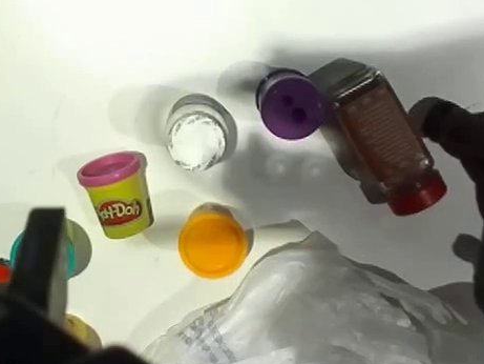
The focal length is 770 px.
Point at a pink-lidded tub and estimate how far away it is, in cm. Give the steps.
Pixel: (122, 198)
Edge pixels: (109, 154), (120, 237)
Size in pixels = sqrt((120 - 109)**2 + (237 - 154)**2) = 84 px
Actual size ~ 6.7 cm
Depth = focal length * actual size / size in pixels = 770 * 6.7 / 84 = 61.4 cm
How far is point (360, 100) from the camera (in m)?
0.55
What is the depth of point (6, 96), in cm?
62.4
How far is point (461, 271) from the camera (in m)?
0.61
